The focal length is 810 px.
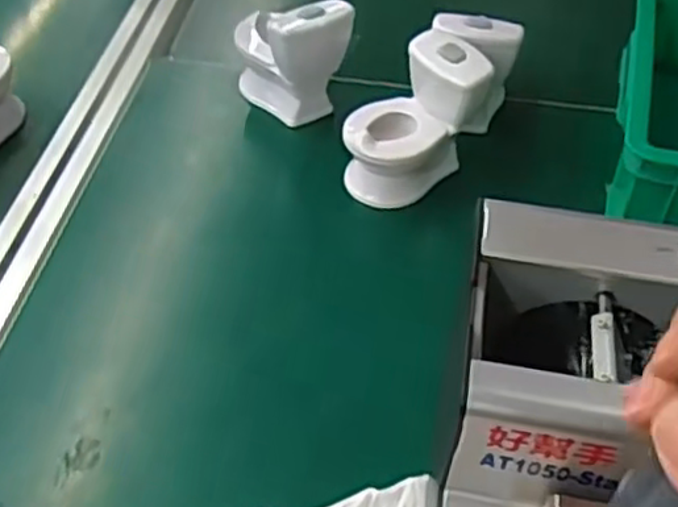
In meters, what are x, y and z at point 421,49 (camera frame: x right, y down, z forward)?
(0.060, -0.147, 0.587)

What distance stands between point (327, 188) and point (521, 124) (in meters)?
0.17

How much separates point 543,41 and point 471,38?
0.22m

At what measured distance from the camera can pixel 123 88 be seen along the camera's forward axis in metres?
0.69

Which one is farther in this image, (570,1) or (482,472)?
(570,1)

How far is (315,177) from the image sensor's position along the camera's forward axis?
65.5cm

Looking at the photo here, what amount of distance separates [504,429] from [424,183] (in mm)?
309

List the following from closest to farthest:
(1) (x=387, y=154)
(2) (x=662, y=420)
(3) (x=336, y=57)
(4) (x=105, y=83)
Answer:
(2) (x=662, y=420), (1) (x=387, y=154), (3) (x=336, y=57), (4) (x=105, y=83)

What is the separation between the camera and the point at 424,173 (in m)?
0.59

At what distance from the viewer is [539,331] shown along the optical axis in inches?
15.33

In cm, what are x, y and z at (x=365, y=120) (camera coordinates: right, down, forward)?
(1.9, -9.5, 58.3)

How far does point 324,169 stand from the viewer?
65.5 centimetres

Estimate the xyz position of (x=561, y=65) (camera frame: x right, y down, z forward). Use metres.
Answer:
(0.198, -0.167, 0.724)

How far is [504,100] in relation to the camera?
68.9 cm

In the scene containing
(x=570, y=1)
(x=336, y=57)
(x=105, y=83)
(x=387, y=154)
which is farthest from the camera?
(x=570, y=1)

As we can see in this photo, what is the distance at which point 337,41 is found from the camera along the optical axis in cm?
61.9

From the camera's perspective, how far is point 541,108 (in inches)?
26.71

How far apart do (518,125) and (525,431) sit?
40.3 centimetres

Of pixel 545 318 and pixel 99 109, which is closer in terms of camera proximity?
pixel 545 318

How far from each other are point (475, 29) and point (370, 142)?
0.12m

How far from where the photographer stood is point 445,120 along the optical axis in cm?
58.6

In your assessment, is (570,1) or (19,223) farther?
(570,1)

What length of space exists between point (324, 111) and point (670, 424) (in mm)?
489
